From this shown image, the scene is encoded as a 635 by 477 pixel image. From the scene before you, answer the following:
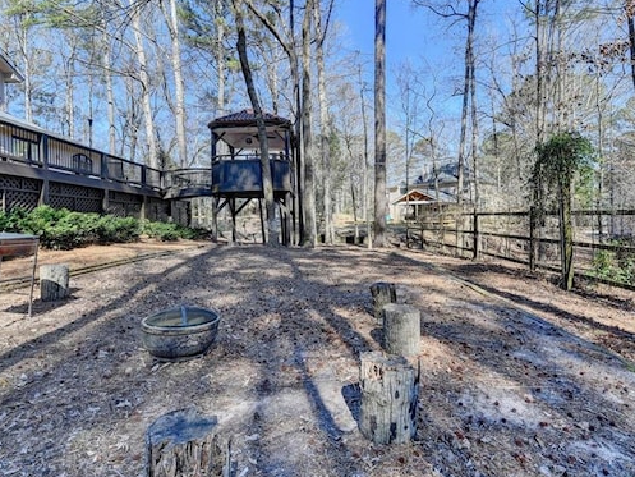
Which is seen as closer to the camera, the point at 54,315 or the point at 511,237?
the point at 54,315

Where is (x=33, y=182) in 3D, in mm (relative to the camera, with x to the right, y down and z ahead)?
(-7439, -1502, 10753)

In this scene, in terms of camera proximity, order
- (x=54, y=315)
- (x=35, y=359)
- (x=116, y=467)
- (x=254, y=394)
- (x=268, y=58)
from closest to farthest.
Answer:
(x=116, y=467), (x=254, y=394), (x=35, y=359), (x=54, y=315), (x=268, y=58)

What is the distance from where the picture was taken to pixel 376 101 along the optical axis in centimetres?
1246

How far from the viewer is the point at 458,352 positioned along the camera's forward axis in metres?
3.59

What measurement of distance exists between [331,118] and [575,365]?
90.0 feet

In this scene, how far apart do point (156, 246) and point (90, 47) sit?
18.7 m

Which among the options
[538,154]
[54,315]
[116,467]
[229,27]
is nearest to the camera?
[116,467]

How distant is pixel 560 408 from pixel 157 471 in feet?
8.39

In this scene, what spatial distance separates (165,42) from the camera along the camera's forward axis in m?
22.5

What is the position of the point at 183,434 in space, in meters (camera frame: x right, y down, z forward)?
(-0.58, 0.85, 1.79)

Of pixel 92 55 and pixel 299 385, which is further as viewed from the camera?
pixel 92 55

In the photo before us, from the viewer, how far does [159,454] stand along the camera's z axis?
5.61 ft

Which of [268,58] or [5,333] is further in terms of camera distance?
[268,58]

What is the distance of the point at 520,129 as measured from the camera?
19412 mm

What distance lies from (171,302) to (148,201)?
13350mm

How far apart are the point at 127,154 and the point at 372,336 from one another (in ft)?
123

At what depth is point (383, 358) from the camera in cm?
250

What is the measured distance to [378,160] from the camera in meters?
12.4

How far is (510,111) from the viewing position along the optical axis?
17027mm

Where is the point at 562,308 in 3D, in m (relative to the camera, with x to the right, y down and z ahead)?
(3.18, 0.91, 4.91)

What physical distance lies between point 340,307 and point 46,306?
11.9ft

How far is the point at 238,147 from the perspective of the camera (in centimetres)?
1760
